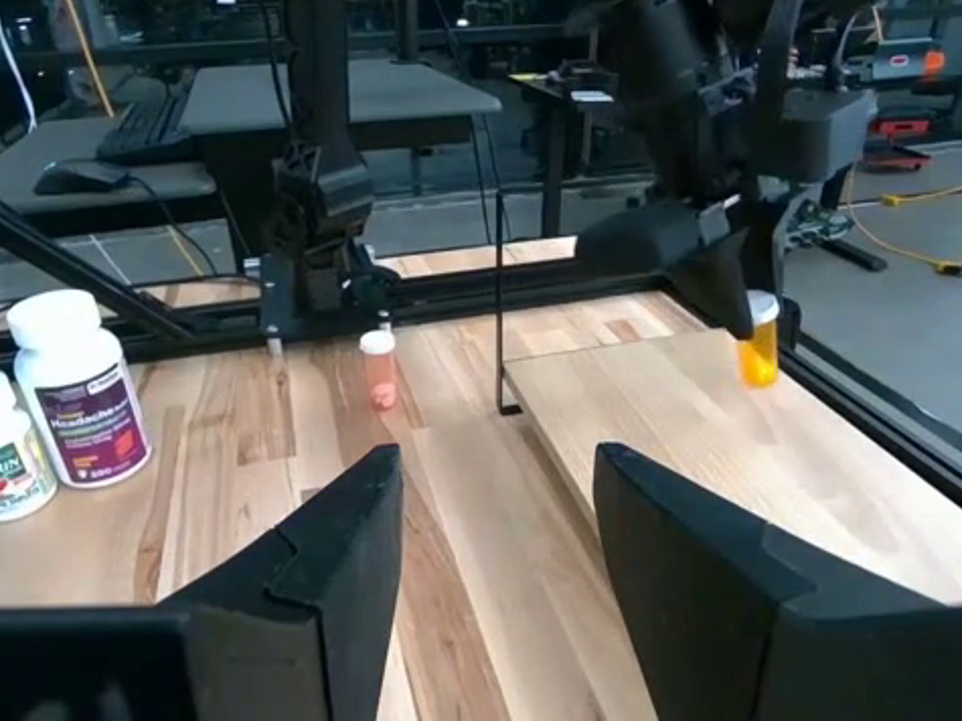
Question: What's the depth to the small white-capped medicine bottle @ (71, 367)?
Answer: Around 41.5 centimeters

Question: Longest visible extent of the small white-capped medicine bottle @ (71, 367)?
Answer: Around 13.4 centimeters

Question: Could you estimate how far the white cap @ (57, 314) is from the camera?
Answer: Around 41.4 centimeters

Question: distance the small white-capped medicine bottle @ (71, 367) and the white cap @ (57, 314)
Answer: Around 3.5 centimeters

